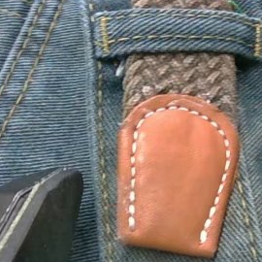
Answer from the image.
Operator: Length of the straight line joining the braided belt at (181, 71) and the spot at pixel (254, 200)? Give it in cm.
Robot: 4.0
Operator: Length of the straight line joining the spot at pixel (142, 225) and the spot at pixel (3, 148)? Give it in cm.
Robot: 4.5
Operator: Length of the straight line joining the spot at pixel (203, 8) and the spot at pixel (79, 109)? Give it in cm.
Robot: 4.6
